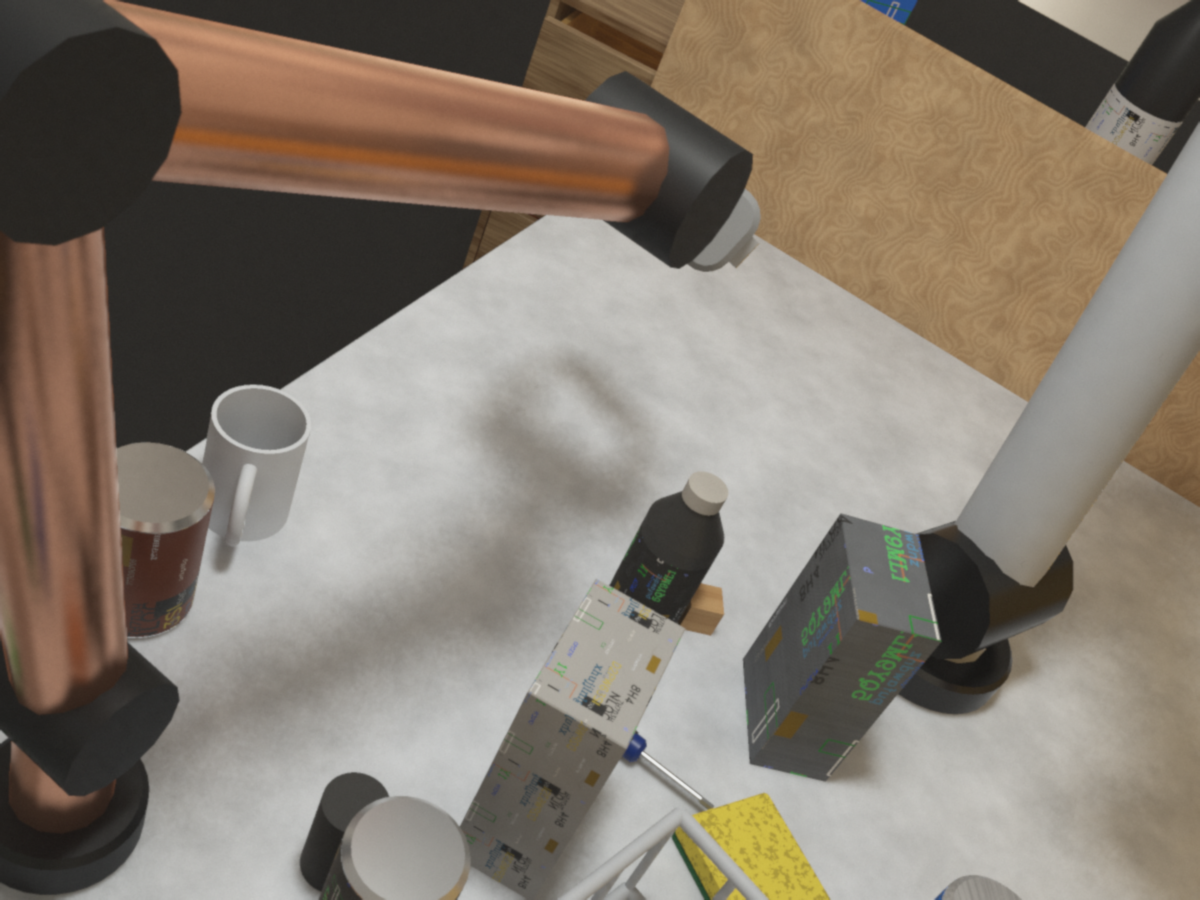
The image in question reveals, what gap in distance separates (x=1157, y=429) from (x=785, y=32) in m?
0.567

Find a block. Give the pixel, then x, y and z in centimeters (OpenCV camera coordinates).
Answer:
[703, 610], at (7.8, 12.1, 97.0)

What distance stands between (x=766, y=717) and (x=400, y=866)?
13.61 inches

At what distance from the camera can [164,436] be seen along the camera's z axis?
70.71 inches

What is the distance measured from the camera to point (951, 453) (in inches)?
50.32

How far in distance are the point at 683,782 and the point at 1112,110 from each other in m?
1.013

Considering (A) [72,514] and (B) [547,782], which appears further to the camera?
(B) [547,782]

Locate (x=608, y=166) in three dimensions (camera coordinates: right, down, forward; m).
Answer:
(0.004, -0.127, 0.575)

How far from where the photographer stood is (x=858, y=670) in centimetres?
83.9

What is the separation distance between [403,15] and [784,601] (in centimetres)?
236.8

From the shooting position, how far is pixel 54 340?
42.2cm

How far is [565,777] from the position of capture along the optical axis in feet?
2.310

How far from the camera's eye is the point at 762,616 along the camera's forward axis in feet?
3.361

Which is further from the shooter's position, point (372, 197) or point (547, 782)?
point (547, 782)

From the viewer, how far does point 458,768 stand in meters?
0.831

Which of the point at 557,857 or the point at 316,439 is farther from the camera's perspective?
the point at 316,439

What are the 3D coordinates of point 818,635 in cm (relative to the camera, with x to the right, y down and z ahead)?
(14.6, 12.4, 85.6)

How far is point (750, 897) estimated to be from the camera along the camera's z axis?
0.719m
